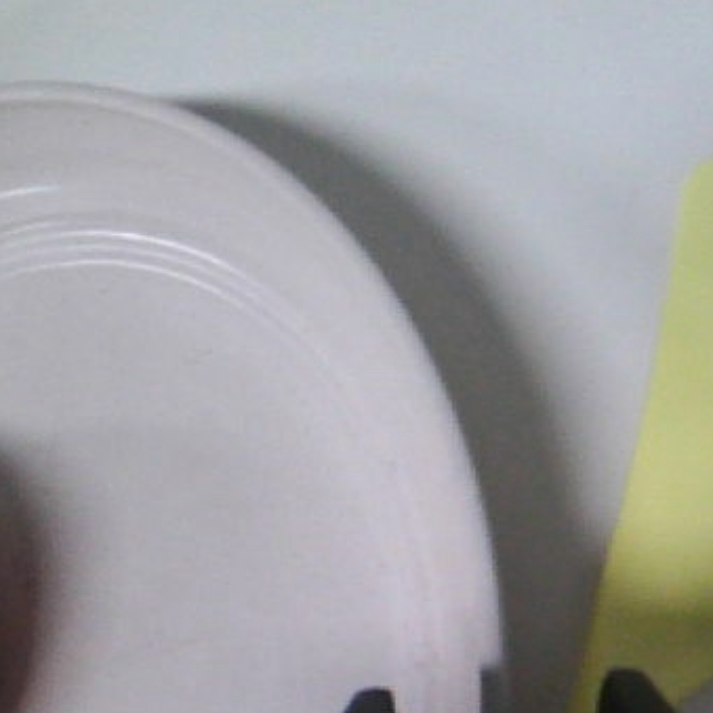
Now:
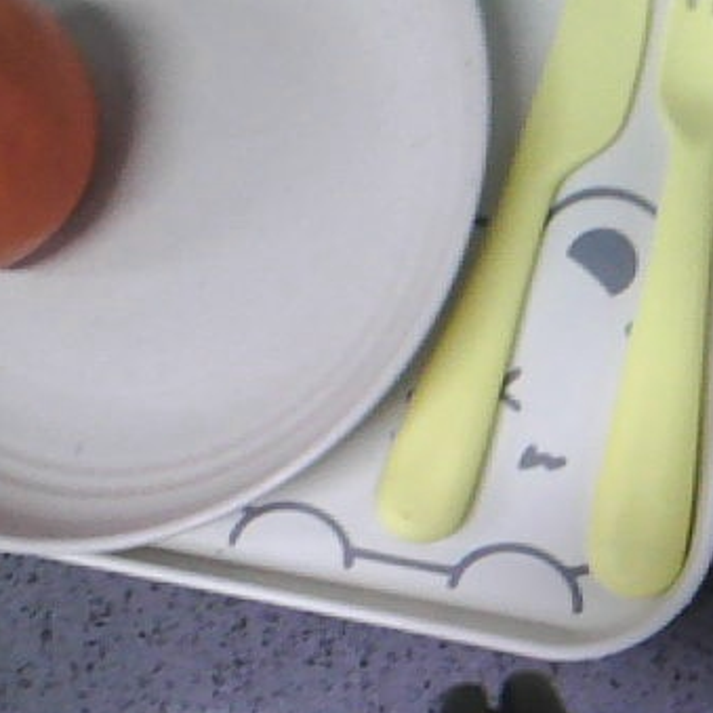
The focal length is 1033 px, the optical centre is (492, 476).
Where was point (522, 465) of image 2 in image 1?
out of view
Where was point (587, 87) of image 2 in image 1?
[687, 564]
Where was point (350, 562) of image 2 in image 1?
out of view
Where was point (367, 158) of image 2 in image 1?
[351, 679]
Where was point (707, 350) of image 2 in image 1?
out of view
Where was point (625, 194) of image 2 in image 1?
out of view
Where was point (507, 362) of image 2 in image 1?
out of view
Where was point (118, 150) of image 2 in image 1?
[16, 669]
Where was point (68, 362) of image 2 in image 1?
out of view
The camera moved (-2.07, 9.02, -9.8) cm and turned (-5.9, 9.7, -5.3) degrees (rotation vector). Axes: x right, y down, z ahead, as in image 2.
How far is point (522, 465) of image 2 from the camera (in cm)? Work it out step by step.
Same point in image 1: out of view, so can't triangulate
Estimated depth ~ 24.2 cm
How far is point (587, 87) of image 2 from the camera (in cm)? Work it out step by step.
Same point in image 1: (687, 564)
Lens distortion: small
Corrected for the turn = (687, 564) rotated by (5.9, -9.7, 5.3) degrees = (506, 466)
Disparity in y = 466 - 87 = 379 px
Pixels from centre = 466 - 476 = -10 px
Depth = (focal length * move down - pixels from centre * move ahead) / disparity = (1033 * 9.02 - (-10) * (-9.8)) / 379 = (9317.66 - 98) / 379 = 9219.66 / 379 = 24.3 cm
